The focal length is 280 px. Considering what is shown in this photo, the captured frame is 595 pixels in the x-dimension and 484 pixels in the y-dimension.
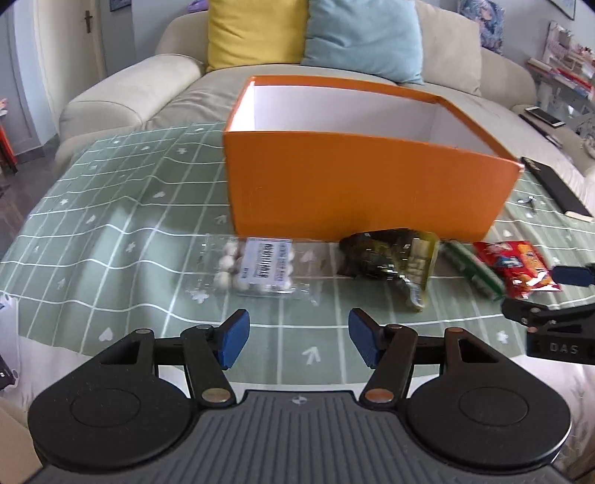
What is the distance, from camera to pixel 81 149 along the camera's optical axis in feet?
1.49

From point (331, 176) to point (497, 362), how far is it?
0.600 feet

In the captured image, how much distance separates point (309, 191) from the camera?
228 millimetres

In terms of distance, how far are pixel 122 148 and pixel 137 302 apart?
0.37 metres

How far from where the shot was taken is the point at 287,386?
7.13 inches

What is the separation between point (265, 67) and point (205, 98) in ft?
1.21

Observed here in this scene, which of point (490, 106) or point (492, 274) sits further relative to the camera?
point (490, 106)

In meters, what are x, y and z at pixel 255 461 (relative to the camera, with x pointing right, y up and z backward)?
(-0.008, -0.040, -0.041)

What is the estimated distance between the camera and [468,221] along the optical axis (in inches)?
10.20

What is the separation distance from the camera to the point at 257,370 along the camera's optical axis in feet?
0.62

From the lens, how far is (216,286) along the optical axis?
9.25 inches

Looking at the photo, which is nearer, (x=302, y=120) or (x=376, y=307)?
(x=376, y=307)

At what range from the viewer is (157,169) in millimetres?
348

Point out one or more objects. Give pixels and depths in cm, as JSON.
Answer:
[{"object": "orange box", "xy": [356, 185], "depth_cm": 22.6}, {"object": "dark olive packet", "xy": [394, 256], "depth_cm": 24.0}, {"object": "beige sofa", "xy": [148, 97], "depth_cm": 58.2}]

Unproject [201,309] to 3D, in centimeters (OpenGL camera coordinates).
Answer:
(-8.2, -5.1, -21.9)

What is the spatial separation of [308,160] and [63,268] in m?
0.29

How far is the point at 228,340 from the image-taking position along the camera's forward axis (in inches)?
3.98

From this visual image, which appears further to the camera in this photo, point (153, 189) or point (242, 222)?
point (153, 189)
